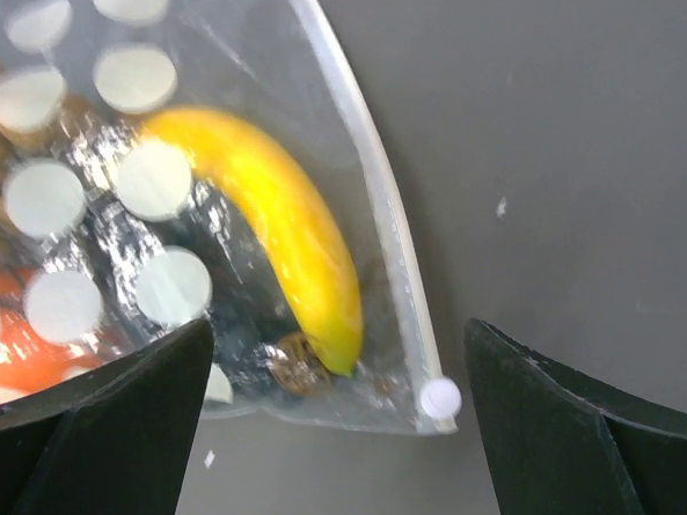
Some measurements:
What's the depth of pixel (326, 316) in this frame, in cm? Roughly 16.7 cm.
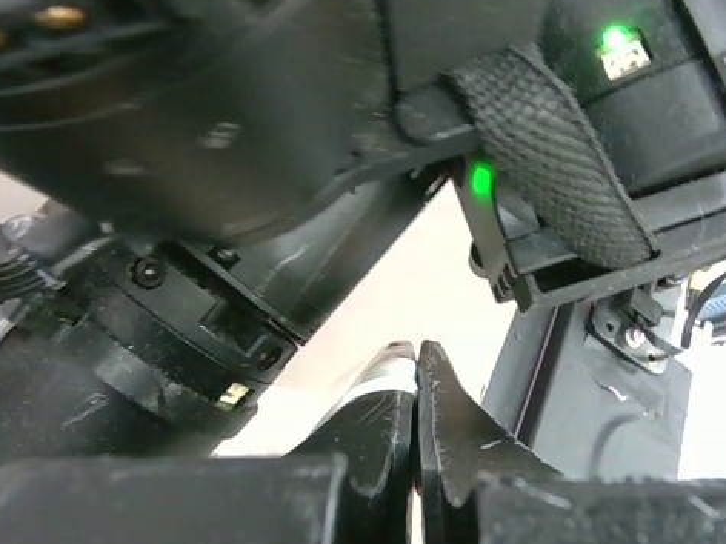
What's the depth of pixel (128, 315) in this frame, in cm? Roughly 10.2 cm.
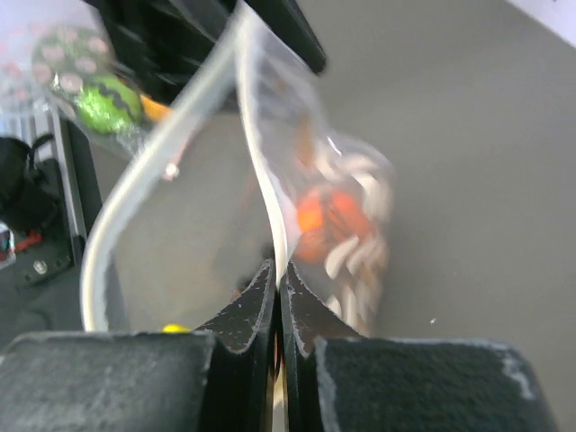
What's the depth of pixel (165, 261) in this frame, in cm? Roughly 42.1 cm.
